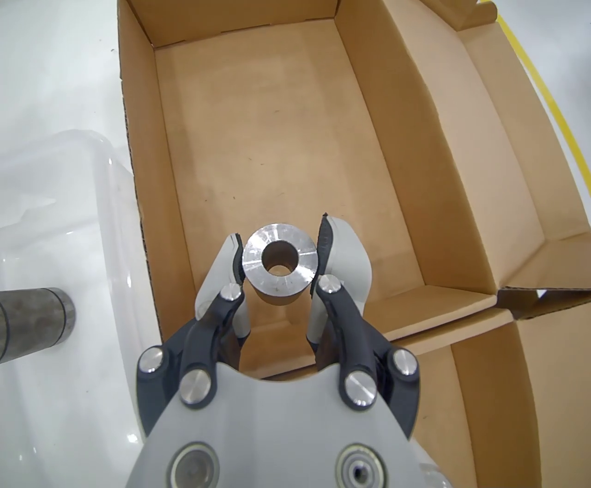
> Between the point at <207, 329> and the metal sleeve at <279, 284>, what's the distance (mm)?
The vector from the point at <207, 329> to the metal sleeve at <279, 284> has a length of 42mm.
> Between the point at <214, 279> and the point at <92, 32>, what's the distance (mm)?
The vector from the point at <214, 279> to the point at <92, 32> has a length of 339mm.
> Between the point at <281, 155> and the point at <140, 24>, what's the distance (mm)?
The vector from the point at <281, 155> to the point at <140, 24> has a length of 185mm.
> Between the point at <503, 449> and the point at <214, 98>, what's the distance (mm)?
The vector from the point at <503, 449> to the point at <214, 98> has a length of 403mm.
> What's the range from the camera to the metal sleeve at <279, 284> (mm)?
The camera is separated from the metal sleeve at <279, 284> by 107mm.
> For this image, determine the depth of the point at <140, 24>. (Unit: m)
The depth of the point at <140, 24> is 0.193m.
